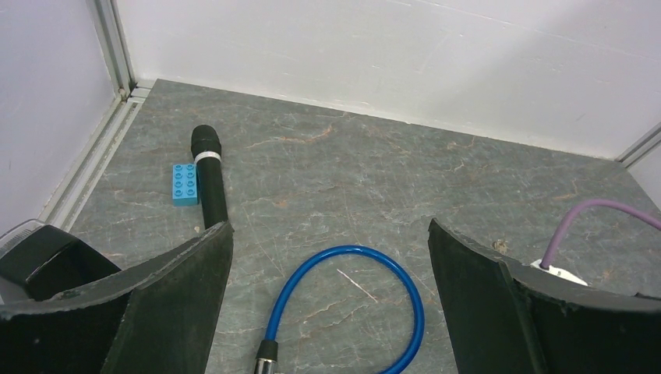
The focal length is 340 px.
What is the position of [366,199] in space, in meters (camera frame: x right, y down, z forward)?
(0.051, 0.019, 0.565)

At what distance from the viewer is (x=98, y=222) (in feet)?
1.42

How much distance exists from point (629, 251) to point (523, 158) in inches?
10.26

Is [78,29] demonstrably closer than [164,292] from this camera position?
No

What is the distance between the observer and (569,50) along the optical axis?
65.1 cm

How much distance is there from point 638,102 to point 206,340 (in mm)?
995

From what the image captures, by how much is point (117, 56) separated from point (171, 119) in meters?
0.16

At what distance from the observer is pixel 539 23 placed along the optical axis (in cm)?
61.0

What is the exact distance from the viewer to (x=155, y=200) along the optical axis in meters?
0.47

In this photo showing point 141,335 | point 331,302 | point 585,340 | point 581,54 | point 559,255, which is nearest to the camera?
point 585,340

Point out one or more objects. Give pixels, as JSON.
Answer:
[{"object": "glossy blue cable", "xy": [343, 251]}]

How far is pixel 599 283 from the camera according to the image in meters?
0.57

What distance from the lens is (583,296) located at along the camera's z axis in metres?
0.07

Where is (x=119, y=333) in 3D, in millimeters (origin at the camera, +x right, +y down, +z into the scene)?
(-45, 31, 70)

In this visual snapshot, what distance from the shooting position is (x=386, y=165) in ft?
2.07

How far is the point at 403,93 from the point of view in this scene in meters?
0.71

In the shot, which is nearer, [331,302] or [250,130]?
[331,302]

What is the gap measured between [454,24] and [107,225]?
637 millimetres
